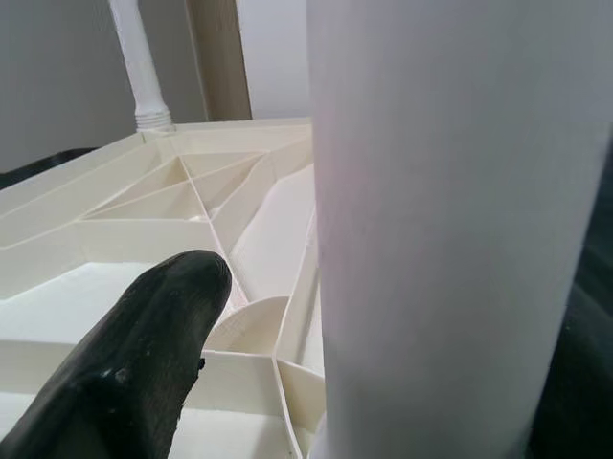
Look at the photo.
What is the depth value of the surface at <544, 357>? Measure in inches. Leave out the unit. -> 2.2
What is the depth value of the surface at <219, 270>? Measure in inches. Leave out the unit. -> 3.7
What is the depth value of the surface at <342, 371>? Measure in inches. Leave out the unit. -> 2.4
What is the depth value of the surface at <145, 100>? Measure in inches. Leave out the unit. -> 20.9
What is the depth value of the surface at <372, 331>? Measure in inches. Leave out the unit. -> 2.1
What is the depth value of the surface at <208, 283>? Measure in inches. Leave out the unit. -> 3.3
